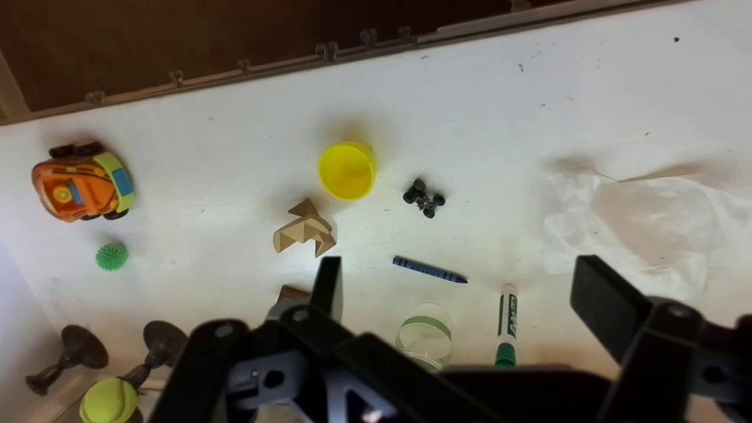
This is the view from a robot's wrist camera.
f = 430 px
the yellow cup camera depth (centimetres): 43.7
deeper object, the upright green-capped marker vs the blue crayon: blue crayon
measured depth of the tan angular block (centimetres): 46.5
